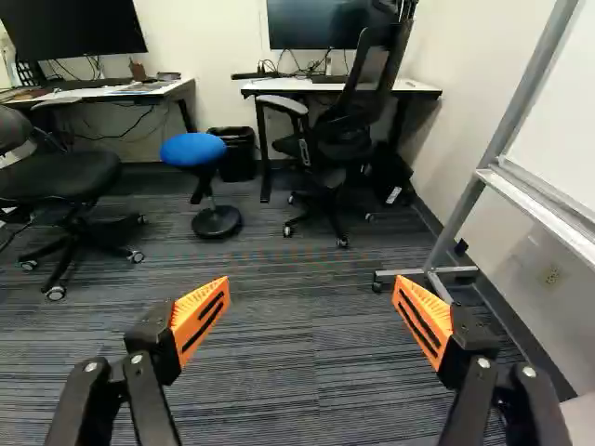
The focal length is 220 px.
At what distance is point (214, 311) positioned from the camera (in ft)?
0.546

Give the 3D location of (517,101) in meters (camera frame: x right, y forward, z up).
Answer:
(0.608, 0.619, 0.374)

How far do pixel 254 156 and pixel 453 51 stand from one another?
62.07 inches

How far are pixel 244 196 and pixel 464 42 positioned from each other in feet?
5.585

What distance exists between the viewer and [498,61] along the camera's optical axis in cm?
100.8

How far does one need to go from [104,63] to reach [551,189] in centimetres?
249.9

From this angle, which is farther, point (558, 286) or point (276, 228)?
point (276, 228)

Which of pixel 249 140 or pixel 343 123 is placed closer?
pixel 343 123

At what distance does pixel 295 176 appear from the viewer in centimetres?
210.1

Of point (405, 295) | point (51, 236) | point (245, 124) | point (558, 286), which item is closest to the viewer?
point (405, 295)

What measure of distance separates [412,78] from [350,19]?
2.278ft

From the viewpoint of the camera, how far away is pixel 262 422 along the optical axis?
29.57 inches

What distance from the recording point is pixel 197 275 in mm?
1215

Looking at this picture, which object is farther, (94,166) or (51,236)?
(51,236)

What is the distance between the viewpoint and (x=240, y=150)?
183.7cm

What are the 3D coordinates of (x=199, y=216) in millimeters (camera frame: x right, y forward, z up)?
(-710, 1482, 102)

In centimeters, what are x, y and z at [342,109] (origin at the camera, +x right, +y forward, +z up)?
(15.9, 95.2, 52.9)

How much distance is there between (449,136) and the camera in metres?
1.353

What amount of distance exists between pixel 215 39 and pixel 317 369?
83.43 inches

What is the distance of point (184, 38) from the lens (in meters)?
1.515

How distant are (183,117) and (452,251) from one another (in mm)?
2028

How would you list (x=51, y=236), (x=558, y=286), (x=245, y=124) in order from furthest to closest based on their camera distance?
(x=245, y=124) → (x=51, y=236) → (x=558, y=286)

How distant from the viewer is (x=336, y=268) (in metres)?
1.269
